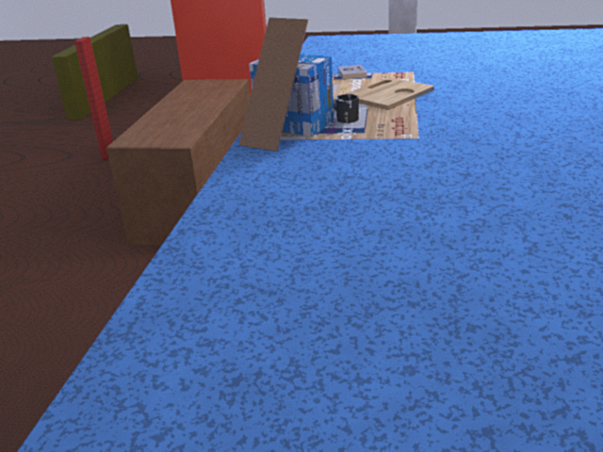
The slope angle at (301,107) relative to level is 90°.
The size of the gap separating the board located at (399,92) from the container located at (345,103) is 6 centimeters.
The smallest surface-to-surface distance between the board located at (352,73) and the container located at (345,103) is 24 centimeters.
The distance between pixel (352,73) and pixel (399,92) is 16 centimeters.
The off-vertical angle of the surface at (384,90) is 88°.
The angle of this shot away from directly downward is 61°.
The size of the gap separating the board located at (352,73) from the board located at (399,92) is 6 centimeters.
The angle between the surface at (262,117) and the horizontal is 55°.
